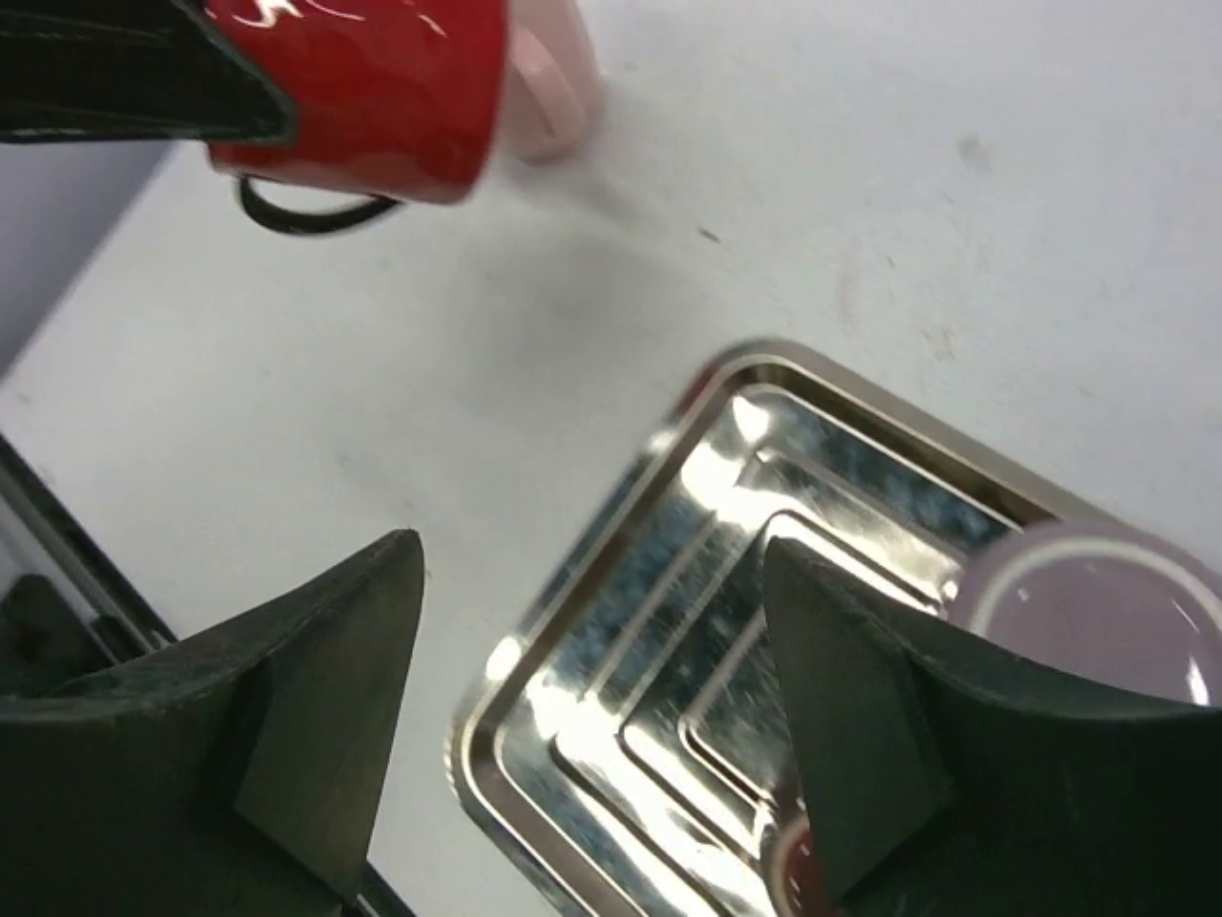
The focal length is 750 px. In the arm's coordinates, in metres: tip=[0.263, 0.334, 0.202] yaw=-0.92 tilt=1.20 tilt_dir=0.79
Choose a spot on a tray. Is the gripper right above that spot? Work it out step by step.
Tray: pixel (617, 753)
Going straight down, the gripper lands at: (745, 632)
Gap right in the image ~ -0.059 m
Gap up in the image ~ -0.051 m
Image right, in the arm's axes = (cos(yaw), sin(yaw)) = (cos(-0.92), sin(-0.92)) = (0.606, -0.796)
Image up, in the arm's axes = (-sin(yaw), cos(yaw)) = (0.796, 0.606)
Move = gap right * image right + gap up * image up = -0.059 * (0.606, -0.796) + (-0.051) * (0.796, 0.606) = (-0.076, 0.016) m
New position = tip + move = (0.263, 0.334) + (-0.076, 0.016) = (0.187, 0.350) m
Length of the move = sqrt((-0.076)**2 + 0.016**2) = 0.078 m
Lined up (within 0.02 m)? 0.078 >= 0.02, so no
